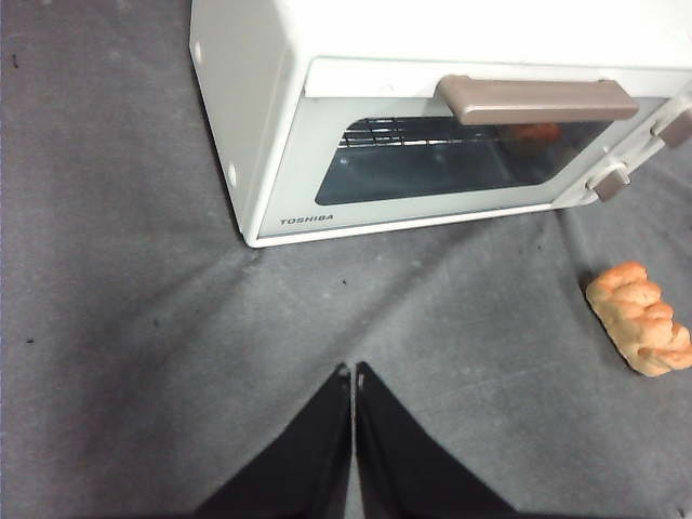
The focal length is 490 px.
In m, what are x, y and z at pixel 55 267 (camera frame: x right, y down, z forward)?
(-0.200, 0.005, 0.331)

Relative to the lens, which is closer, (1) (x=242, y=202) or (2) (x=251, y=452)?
(2) (x=251, y=452)

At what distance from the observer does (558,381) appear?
42.0cm

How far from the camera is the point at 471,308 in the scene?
1.399 feet

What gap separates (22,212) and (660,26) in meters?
0.456

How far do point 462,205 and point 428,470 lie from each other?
0.368 metres

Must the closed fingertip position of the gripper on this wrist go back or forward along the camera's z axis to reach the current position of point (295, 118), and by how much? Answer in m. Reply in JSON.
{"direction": "forward", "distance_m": 0.130}

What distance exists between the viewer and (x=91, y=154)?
0.383 metres

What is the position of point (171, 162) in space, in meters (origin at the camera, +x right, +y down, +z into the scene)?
(-0.149, -0.080, 0.402)

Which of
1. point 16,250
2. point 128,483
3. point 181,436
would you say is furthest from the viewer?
point 16,250

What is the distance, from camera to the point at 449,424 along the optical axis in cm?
36.6

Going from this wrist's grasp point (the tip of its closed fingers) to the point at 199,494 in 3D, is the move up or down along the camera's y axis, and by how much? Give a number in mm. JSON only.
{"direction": "down", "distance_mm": 109}

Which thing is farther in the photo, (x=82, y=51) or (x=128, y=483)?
(x=82, y=51)

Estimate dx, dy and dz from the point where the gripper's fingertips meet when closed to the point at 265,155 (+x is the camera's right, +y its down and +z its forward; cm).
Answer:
(-5.1, -8.9, 15.6)

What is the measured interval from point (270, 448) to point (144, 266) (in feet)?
0.972

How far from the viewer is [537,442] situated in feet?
1.259

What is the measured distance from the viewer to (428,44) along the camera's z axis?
240 mm

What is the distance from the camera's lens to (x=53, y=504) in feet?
0.878

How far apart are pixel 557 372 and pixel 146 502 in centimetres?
32.8

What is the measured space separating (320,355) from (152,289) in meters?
0.127

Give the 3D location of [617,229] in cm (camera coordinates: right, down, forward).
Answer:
(29.3, -3.4, 54.8)

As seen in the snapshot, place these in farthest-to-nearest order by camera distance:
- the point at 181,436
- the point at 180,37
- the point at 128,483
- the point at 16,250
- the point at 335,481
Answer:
the point at 180,37 > the point at 16,250 > the point at 181,436 > the point at 128,483 > the point at 335,481

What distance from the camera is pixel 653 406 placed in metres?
0.441

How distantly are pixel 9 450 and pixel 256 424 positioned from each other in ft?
0.451

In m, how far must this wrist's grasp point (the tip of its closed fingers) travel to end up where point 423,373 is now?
0.268

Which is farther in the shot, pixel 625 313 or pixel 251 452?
pixel 625 313

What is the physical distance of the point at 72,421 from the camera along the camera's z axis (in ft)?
0.952
